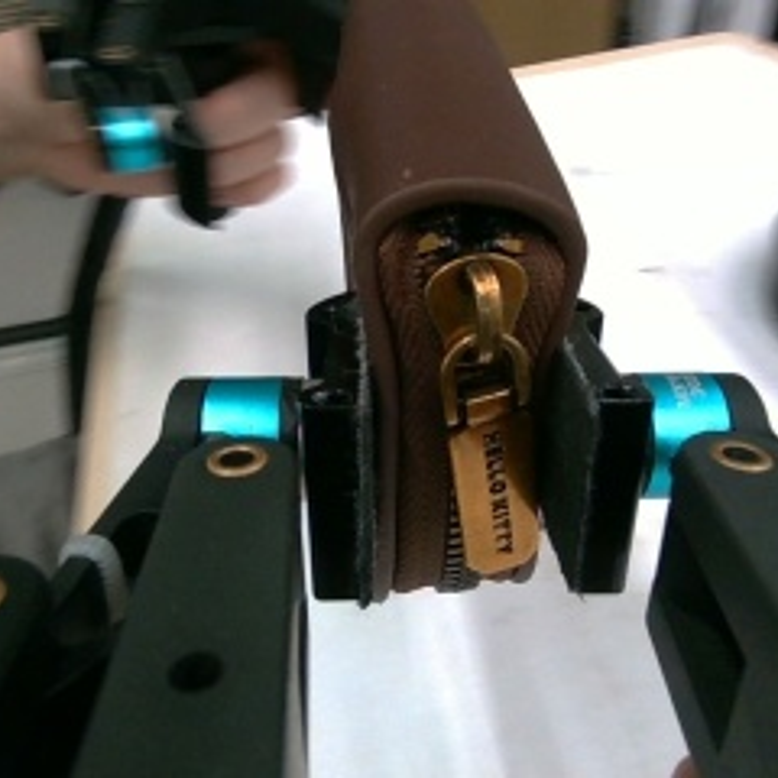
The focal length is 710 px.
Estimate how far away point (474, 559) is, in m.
0.10
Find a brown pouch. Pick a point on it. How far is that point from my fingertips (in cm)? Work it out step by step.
Where the fingertips would meet: pixel (447, 429), depth ≈ 11.2 cm
Brown pouch: pixel (465, 247), depth ≈ 8.7 cm
Forward = object depth - fingertip depth = 8.7 - 11.2 = -2.5 cm
Right of the fingertips ≈ 0.0 cm
Down from the fingertips ≈ -2.4 cm
Total distance = √(forward² + right² + down²) = √((-2.5)² + 0.0² + (-2.4)²) = 3.5 cm
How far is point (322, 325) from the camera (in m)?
0.10
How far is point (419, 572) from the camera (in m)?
0.11
